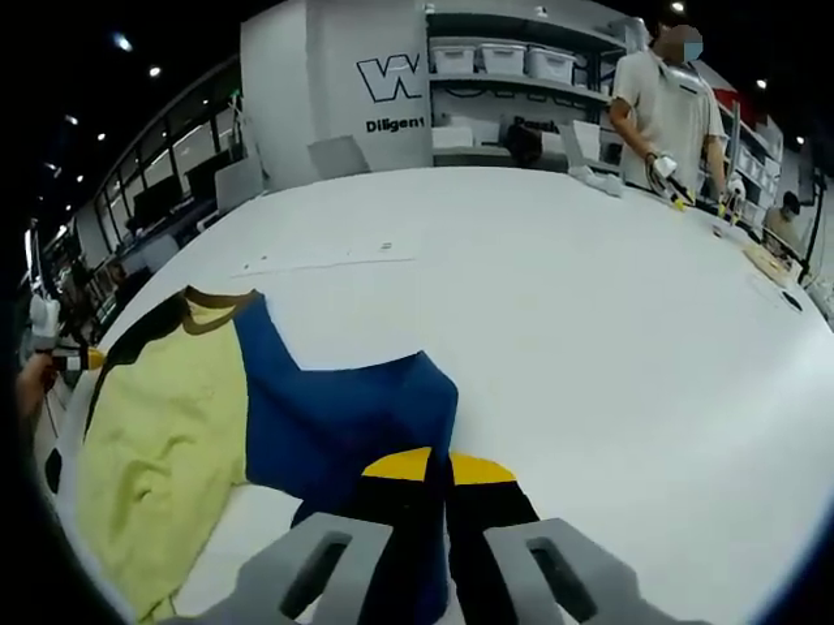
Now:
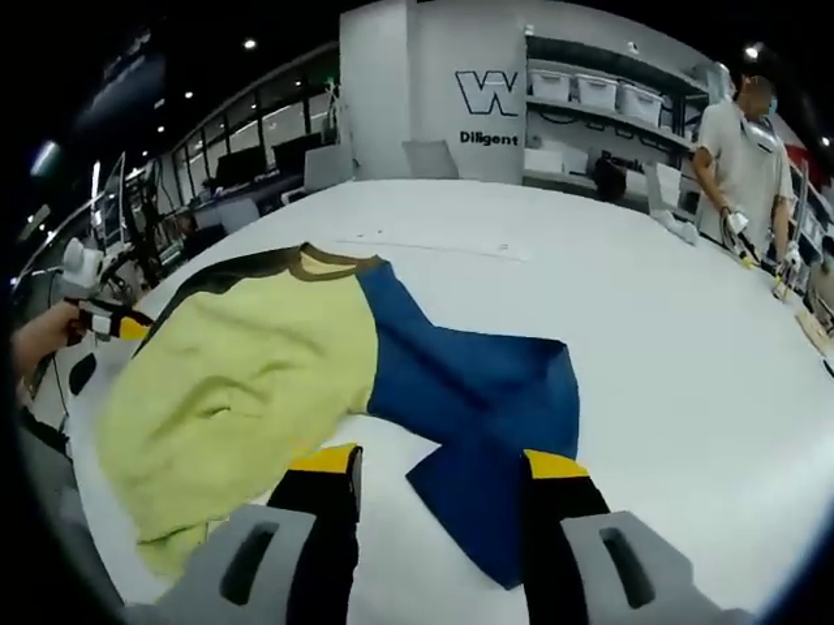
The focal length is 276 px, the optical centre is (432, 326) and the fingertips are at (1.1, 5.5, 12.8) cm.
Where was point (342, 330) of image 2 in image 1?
[219, 390]
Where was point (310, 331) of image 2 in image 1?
[195, 397]
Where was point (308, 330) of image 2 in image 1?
[194, 395]
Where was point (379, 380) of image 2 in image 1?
[251, 445]
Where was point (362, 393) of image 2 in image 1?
[239, 462]
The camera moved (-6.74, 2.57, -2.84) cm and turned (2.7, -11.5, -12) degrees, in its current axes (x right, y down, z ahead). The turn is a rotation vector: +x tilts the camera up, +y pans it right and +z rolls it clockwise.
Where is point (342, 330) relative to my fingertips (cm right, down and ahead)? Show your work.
Same point in image 1: (219, 390)
Lens distortion: too large to triangulate
Estimated depth ≈ 23.2 cm
Right of the camera ≈ -7.9 cm
Down from the camera ≈ 0.3 cm
From the fingertips = (right, down, depth) - fingertips = (-7.9, 0.3, 23.2) - (1.1, 5.5, 12.8) = (-9.0, -5.2, 10.4) cm
Would the fingertips close on that exact spot? no
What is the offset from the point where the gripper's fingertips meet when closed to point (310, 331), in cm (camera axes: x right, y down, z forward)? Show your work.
Same point in image 1: (195, 397)
Lens distortion: too large to triangulate
Estimated depth ≈ 23.3 cm
Right of the camera ≈ -11.1 cm
Down from the camera ≈ 0.4 cm
From the fingertips = (right, down, depth) - fingertips = (-11.1, 0.4, 23.3) - (1.1, 5.5, 12.8) = (-12.2, -5.1, 10.5) cm
Would the fingertips close on that exact spot? no
